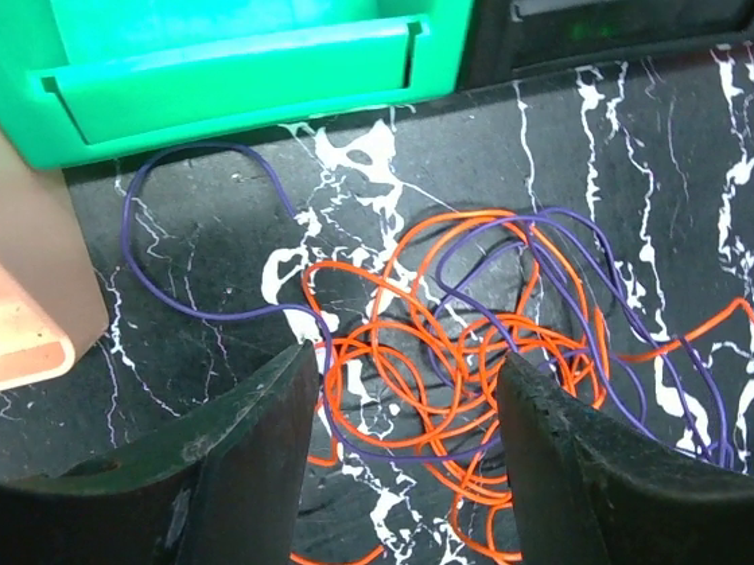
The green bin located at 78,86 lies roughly 0.103m from the fingertips.
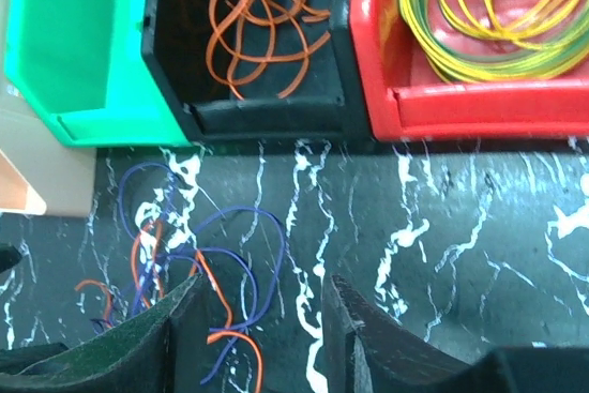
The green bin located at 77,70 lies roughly 0.283m from the fingertips.
